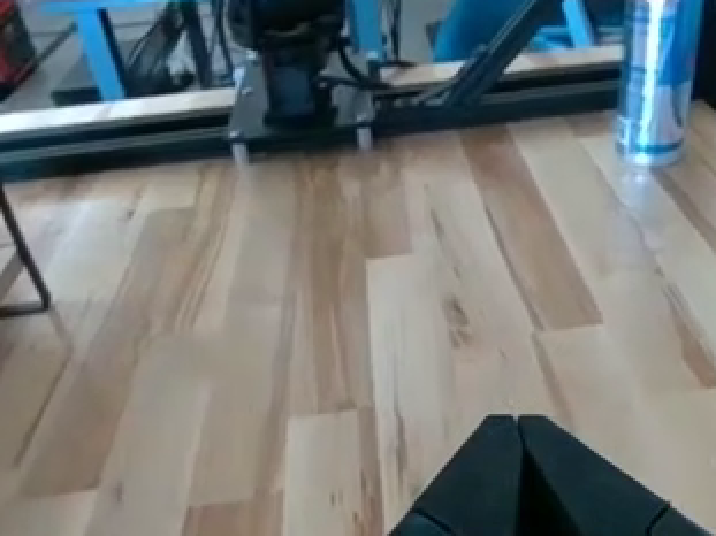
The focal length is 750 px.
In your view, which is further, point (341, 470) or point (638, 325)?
point (638, 325)

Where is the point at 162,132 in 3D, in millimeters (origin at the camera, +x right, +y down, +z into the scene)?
(-175, -122, 716)

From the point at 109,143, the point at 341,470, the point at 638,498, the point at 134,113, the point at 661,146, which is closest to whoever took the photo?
the point at 638,498

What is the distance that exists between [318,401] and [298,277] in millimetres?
125

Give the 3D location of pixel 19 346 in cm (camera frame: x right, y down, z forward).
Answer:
(-20.1, 4.8, 47.2)

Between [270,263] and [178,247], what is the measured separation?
0.080m

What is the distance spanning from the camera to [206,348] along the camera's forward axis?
44.4 cm

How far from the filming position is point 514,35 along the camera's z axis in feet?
2.120

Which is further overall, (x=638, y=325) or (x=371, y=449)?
(x=638, y=325)

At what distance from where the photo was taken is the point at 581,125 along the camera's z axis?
2.121 ft

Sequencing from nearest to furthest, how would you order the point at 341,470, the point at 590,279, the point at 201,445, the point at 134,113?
the point at 341,470, the point at 201,445, the point at 590,279, the point at 134,113

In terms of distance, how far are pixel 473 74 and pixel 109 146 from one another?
0.327 meters

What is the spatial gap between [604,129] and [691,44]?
122 millimetres

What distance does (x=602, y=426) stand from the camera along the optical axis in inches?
13.39

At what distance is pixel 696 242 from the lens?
46.4 centimetres

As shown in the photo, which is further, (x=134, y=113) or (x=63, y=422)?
(x=134, y=113)

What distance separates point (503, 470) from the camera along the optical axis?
82 millimetres

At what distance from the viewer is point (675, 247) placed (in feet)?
1.516

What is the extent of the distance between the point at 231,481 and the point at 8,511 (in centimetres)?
10.2

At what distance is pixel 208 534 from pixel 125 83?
1661 millimetres

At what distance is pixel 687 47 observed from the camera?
1.705ft

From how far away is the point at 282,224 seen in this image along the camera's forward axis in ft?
1.844

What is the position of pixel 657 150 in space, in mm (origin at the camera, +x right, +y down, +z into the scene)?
(232, -92, 561)
